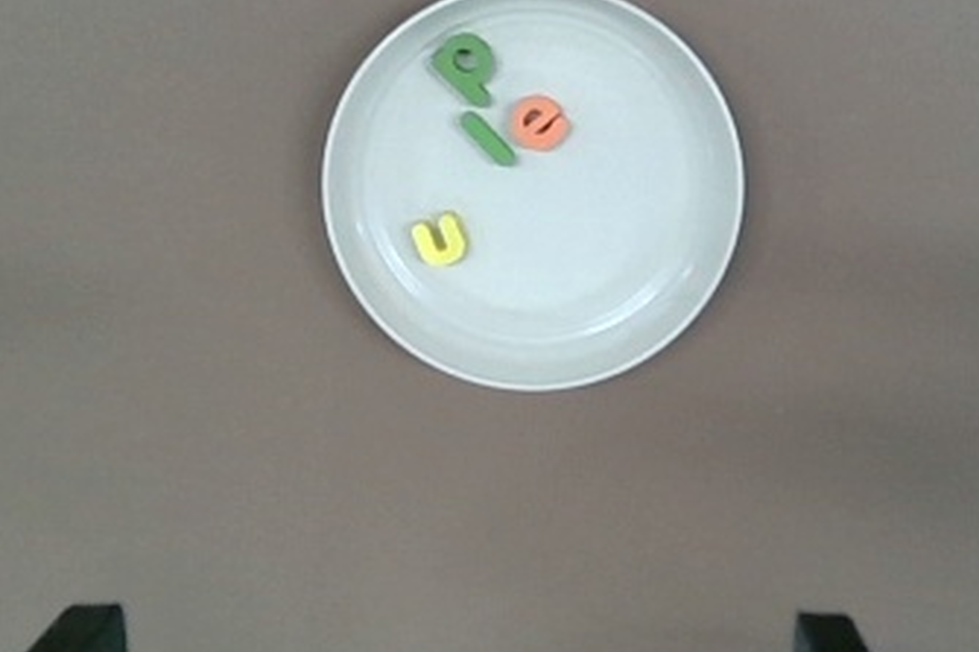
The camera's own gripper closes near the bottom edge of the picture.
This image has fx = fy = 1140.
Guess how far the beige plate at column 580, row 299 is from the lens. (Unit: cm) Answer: Approximately 56.6 centimeters.
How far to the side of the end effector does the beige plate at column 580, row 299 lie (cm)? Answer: From here, 3.2 centimeters right.
